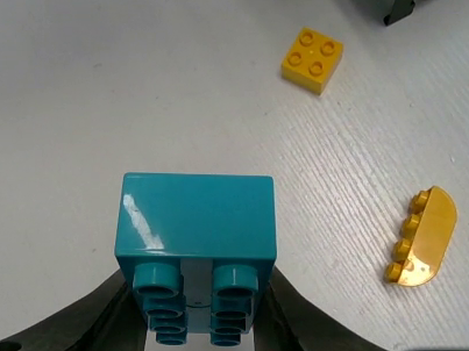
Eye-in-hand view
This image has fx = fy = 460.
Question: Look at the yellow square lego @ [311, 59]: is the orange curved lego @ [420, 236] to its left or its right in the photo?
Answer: right

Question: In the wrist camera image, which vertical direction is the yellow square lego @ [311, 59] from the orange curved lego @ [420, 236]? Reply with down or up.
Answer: up

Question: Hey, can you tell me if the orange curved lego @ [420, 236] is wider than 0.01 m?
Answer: yes

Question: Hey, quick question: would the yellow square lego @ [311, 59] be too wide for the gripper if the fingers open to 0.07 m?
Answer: no

